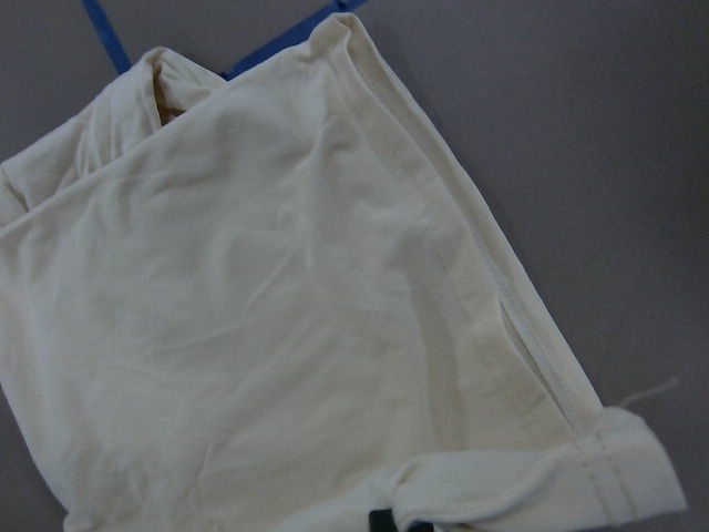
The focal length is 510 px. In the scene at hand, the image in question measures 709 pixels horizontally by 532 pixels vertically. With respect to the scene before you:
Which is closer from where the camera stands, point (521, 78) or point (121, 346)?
point (521, 78)

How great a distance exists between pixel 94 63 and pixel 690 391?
1.218 feet

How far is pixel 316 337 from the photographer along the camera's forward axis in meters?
0.277

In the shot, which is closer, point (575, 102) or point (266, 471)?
point (575, 102)

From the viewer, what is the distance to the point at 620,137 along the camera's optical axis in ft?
0.830

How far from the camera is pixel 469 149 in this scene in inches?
10.49

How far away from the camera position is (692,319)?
0.819ft

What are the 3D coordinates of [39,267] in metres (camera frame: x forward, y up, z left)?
(0.298, -0.002, 0.185)

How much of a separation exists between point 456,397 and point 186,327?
0.153 meters

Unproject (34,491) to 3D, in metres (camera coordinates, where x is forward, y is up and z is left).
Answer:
(0.317, -0.141, 0.200)

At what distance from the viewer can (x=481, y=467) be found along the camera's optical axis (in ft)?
0.586

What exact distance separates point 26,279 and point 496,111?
0.927 feet

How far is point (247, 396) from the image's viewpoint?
285mm

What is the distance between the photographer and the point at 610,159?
10.01 inches

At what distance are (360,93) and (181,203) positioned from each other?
115mm

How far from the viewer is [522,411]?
26.0 centimetres

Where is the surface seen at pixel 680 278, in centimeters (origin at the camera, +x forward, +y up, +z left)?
(25.0, -0.7, -15.9)

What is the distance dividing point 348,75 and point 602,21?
0.129 m

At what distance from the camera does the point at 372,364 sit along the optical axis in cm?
27.2

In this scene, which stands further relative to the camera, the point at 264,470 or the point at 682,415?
the point at 264,470

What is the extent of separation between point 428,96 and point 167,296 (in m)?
0.180
